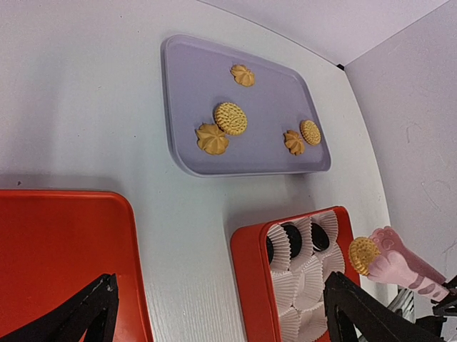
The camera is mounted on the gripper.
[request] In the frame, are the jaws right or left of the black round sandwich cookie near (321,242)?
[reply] Left
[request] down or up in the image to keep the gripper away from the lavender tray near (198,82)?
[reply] Down
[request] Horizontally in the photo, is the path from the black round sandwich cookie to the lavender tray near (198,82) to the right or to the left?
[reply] Left
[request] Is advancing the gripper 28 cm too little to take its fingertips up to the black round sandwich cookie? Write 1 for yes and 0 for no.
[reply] 0
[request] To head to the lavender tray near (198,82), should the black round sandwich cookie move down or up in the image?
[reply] Up
